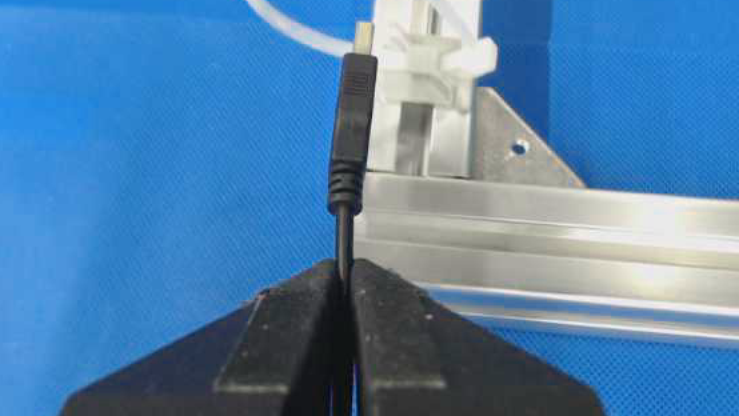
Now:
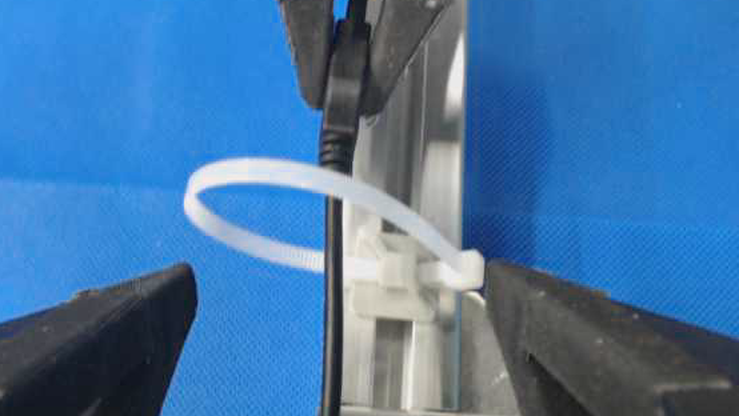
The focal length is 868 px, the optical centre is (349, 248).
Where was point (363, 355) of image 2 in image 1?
[389, 133]
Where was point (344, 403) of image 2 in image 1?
[372, 172]
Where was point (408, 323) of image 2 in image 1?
[430, 107]
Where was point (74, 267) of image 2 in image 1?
[139, 82]
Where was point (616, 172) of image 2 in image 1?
[626, 7]
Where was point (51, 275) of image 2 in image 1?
[120, 89]
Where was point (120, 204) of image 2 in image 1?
[180, 32]
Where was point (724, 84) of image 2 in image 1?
out of view
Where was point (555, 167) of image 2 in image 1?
[570, 2]
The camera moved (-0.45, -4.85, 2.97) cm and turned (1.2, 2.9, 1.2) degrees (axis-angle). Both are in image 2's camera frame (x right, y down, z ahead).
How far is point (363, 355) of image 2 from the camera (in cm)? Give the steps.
Same point in image 1: (389, 133)
Lens distortion: small
Without the rotation = (389, 133) rotated by (-1.2, -2.9, -1.2) degrees = (343, 151)
Shift in y = 151 - 355 = -204 px
Pixels from centre = 151 - 248 = -97 px
Depth = (focal length * move down - pixels from centre * move ahead) / shift = (868 * (-4.85) - (-97) * 2.97) / (-204) = (-4209.8 - (-288.09)) / (-204) = -3921.71 / (-204) = 19.2 cm
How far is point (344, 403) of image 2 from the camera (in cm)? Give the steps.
Same point in image 1: (372, 172)
Lens distortion: small
Without the rotation = (372, 172) rotated by (-1.2, -2.9, -1.2) degrees = (327, 190)
Shift in y = 190 - 403 = -213 px
Pixels from centre = 190 - 248 = -58 px
Depth = (focal length * move down - pixels from centre * move ahead) / shift = (868 * (-4.85) - (-58) * 2.97) / (-213) = (-4209.8 - (-172.26)) / (-213) = -4037.54 / (-213) = 19.0 cm
